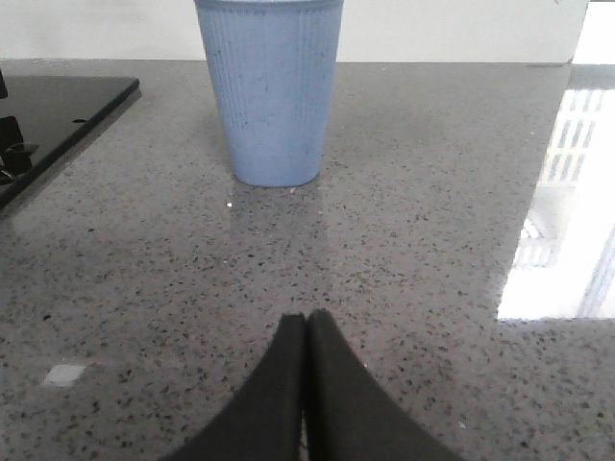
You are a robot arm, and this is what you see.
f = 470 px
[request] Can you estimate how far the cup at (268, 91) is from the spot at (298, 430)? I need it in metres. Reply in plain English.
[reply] The distance separating the spot at (298, 430) and the cup at (268, 91) is roughly 0.205 m.
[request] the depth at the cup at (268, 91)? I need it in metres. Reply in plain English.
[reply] The z-distance from the camera to the cup at (268, 91) is 0.248 m.
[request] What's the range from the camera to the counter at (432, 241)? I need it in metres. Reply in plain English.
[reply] In this image, the depth of the counter at (432, 241) is roughly 0.244 m.
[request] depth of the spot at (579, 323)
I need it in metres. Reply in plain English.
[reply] The spot at (579, 323) is at a depth of 0.198 m.
